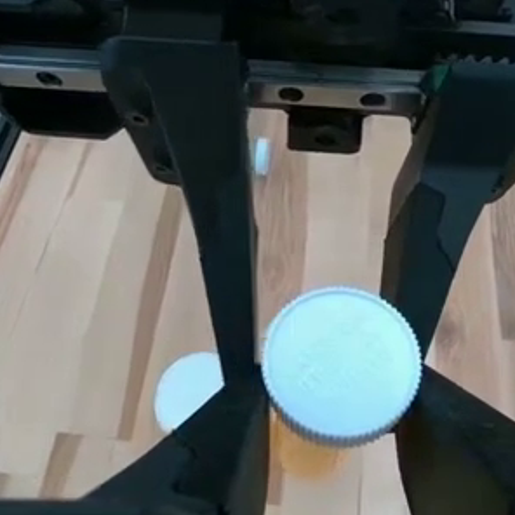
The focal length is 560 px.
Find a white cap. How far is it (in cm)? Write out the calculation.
Location: (343, 361)
Opposite edges: (298, 300), (384, 430)
Size in the image = √((384 − 298)² + (430 − 300)²) = 156 px
True size ≈ 2.5 cm
Distance from the camera = focal length × true size ÷ size in the image = 560 × 2.5 ÷ 156 = 9.0 cm
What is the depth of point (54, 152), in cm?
43.4
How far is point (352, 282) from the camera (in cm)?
38.0
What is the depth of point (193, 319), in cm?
36.5
